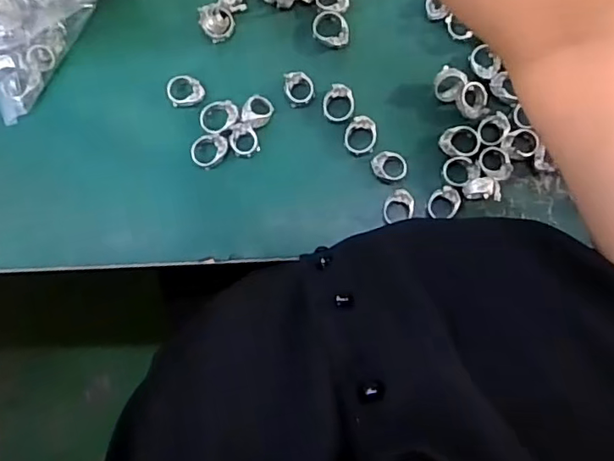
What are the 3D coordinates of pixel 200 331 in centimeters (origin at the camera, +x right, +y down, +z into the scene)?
(-5.7, 5.4, 28.4)

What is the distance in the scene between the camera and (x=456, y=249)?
27.4 cm

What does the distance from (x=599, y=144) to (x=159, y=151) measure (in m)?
0.342

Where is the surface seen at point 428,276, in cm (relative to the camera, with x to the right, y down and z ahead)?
(5.9, 2.2, 25.8)

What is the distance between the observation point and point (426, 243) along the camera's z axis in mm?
284

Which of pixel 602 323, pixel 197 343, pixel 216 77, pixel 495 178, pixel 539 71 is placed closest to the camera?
pixel 602 323

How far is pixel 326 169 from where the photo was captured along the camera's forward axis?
17.36 inches

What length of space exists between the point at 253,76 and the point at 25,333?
0.997m

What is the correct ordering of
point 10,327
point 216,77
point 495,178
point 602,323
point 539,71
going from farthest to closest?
point 10,327 → point 216,77 → point 495,178 → point 539,71 → point 602,323

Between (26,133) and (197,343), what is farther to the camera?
(26,133)

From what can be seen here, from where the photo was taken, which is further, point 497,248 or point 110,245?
point 110,245

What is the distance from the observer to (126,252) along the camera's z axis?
44.0 cm

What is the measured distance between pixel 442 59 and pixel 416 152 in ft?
0.260

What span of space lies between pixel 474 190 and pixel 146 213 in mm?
269

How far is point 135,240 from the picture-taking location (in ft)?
1.451

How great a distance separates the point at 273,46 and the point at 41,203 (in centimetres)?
23.8

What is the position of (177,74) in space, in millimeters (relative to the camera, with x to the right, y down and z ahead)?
(-112, -135, 460)

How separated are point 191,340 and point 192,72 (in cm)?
26.6

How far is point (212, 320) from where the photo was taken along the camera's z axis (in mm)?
288

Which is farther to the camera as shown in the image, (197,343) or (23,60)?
(23,60)

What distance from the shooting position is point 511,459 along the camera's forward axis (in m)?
0.178

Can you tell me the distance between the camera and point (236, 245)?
43.9 cm

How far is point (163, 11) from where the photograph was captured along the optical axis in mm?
462
